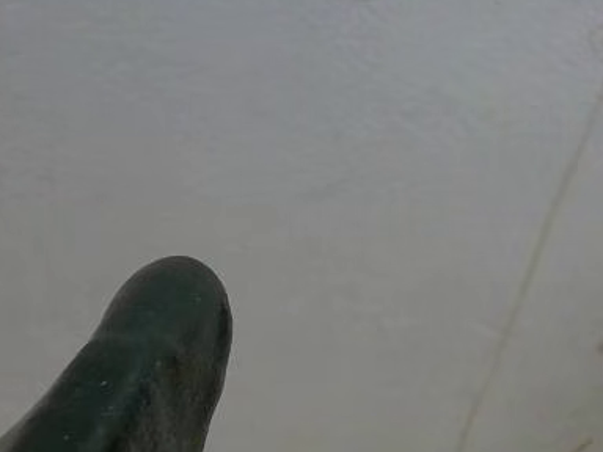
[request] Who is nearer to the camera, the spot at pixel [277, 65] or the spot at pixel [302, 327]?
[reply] The spot at pixel [277, 65]
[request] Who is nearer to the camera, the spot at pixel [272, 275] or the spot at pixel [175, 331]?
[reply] The spot at pixel [175, 331]
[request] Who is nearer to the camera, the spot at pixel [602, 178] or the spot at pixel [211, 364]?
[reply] The spot at pixel [211, 364]
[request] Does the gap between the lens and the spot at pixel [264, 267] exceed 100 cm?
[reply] No
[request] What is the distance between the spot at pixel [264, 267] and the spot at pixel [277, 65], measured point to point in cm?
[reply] 17.9 cm
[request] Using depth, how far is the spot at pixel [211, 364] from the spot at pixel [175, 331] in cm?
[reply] 1.3 cm
